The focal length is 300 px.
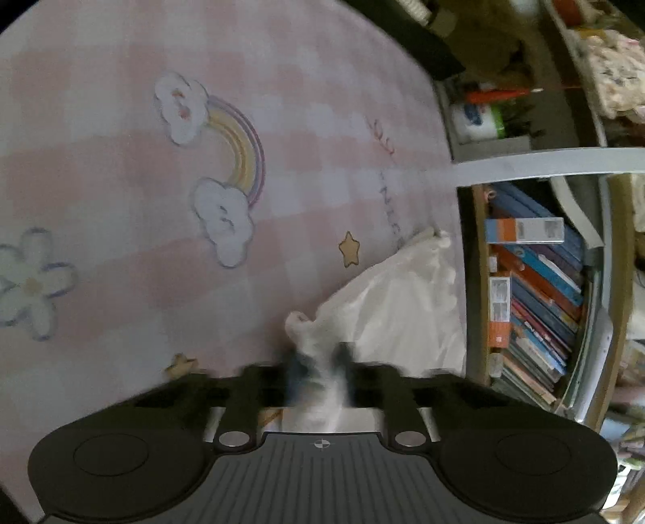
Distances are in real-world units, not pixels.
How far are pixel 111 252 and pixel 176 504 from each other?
9.2cm

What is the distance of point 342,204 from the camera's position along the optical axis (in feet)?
0.67

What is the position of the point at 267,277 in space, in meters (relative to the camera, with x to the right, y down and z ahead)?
(-0.029, 0.000, 0.154)

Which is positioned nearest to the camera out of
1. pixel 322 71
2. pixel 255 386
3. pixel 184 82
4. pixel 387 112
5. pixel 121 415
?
pixel 121 415

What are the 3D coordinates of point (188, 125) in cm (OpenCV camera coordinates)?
(-6.2, -6.9, 11.5)

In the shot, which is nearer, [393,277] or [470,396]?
[470,396]

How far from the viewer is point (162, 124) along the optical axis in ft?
0.35

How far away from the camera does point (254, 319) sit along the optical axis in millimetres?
147

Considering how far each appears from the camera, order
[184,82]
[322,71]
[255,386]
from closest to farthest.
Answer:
1. [255,386]
2. [184,82]
3. [322,71]

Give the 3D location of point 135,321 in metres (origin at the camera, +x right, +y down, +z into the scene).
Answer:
(-0.073, 0.017, 0.100)

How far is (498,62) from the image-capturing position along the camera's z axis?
0.28 m

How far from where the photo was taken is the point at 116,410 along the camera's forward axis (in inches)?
2.37

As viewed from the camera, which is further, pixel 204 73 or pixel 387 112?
pixel 387 112

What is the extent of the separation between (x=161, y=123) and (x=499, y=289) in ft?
1.75

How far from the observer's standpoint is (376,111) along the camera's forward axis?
9.85 inches

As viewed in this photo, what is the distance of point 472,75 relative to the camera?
39.1 cm

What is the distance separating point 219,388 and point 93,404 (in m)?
0.06

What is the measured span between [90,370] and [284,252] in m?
0.11

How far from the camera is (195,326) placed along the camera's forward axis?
0.12 m

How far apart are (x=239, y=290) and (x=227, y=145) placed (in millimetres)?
72

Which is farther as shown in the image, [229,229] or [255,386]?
[229,229]

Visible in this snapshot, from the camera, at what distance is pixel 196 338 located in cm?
12.2

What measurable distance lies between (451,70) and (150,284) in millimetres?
539
